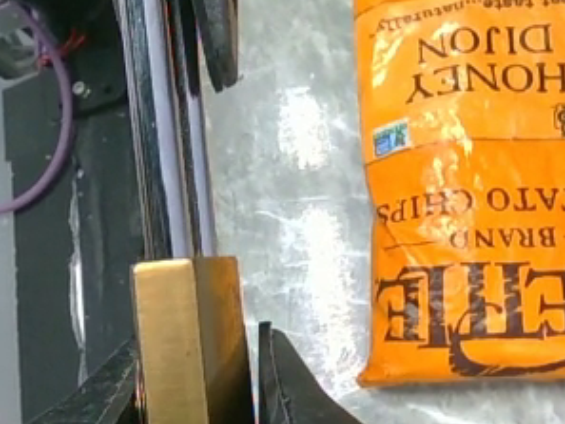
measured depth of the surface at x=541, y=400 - 0.39 m
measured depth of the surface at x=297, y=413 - 0.10 m
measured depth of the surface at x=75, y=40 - 0.57 m
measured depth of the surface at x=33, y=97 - 0.58 m
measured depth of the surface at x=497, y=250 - 0.39 m
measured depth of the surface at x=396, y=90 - 0.44 m
